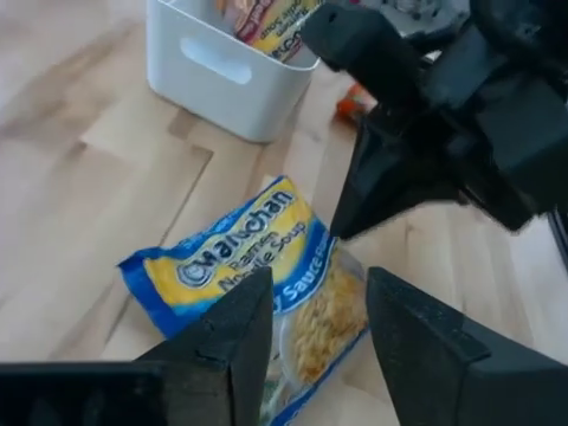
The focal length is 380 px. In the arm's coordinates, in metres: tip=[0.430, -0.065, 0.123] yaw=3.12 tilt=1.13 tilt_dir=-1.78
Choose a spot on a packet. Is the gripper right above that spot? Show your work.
Packet: pixel (271, 234)
Going straight down, the gripper lands at: (216, 407)
Gap right in the image ≈ 0.013 m
Gap up in the image ≈ 0.087 m
Image right, in the arm's axes = (cos(yaw), sin(yaw)) = (cos(3.12), sin(3.12)) = (-1.000, 0.022)
Image up, in the arm's axes = (-sin(yaw), cos(yaw)) = (-0.022, -1.000)
Move = gap right × image right + gap up × image up = 0.013 × (-1.000, 0.022) + 0.087 × (-0.022, -1.000) = (-0.015, -0.087) m
Goal = tip + move = (0.430, -0.065) + (-0.015, -0.087) = (0.415, -0.152) m
Length of the move = √((-0.015)² + (-0.087)²) = 0.088 m
Lined up (within 0.02 m)? 0.088 ≥ 0.02, so no
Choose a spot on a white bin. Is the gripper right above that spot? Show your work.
White bin: pixel (210, 72)
Going straight down, the gripper lands at: (216, 407)
Gap right in the image ≈ -0.046 m
Gap up in the image ≈ 0.218 m
Image right, in the arm's axes = (cos(yaw), sin(yaw)) = (cos(3.12), sin(3.12)) = (-1.000, 0.022)
Image up, in the arm's axes = (-sin(yaw), cos(yaw)) = (-0.022, -1.000)
Move = gap right × image right + gap up × image up = -0.046 × (-1.000, 0.022) + 0.218 × (-0.022, -1.000) = (0.041, -0.219) m
Goal = tip + move = (0.430, -0.065) + (0.041, -0.219) = (0.471, -0.284) m
Length of the move = √(0.041² + (-0.219)²) = 0.223 m
Lined up (within 0.02 m)? 0.223 ≥ 0.02, so no
